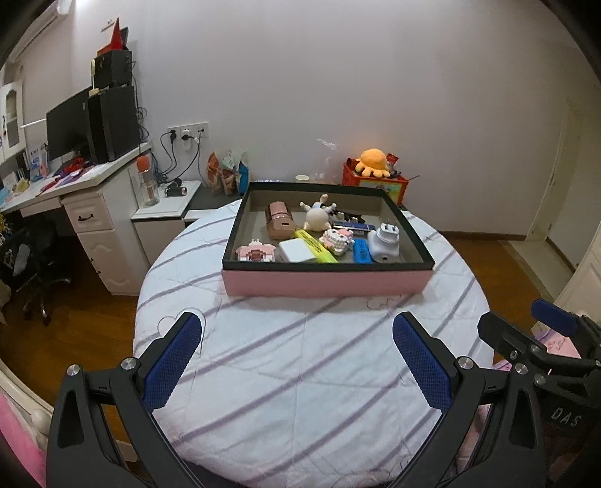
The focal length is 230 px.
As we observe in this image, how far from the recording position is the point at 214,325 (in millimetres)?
255

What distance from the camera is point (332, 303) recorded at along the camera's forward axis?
295mm

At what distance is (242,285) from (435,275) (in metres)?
0.31

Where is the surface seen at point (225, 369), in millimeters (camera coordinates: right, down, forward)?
(-73, 130, 212)

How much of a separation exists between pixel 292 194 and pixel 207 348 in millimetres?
334

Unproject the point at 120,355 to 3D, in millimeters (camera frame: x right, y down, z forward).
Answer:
(-873, 542, 816)

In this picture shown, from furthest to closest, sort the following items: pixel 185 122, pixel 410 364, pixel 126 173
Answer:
pixel 185 122 → pixel 126 173 → pixel 410 364

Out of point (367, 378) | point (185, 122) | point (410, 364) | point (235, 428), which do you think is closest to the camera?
point (410, 364)

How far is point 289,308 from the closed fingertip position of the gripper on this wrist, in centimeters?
16.1

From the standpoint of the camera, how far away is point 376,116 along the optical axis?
1108 millimetres

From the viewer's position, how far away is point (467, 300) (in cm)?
29.0

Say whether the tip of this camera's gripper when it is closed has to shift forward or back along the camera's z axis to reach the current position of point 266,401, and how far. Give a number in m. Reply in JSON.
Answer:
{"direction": "forward", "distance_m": 0.058}

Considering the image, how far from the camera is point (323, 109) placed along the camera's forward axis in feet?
3.54

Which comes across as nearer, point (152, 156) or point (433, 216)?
point (152, 156)

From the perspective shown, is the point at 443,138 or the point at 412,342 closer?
the point at 412,342

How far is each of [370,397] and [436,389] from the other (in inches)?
6.64

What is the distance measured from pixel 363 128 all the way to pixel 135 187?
127.9 cm

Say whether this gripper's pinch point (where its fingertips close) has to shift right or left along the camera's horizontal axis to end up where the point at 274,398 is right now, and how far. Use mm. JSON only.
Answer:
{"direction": "left", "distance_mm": 20}

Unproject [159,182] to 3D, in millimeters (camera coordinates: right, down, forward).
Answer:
(-832, -396, 1203)

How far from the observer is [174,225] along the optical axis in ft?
3.32

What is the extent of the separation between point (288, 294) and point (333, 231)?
0.13m

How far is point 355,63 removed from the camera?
912 millimetres

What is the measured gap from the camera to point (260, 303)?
28.8cm

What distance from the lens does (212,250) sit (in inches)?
14.28

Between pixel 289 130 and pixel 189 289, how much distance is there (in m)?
1.10

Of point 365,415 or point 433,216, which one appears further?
point 433,216

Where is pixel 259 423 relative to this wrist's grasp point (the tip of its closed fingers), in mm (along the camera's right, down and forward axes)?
(-33, 131, 38)
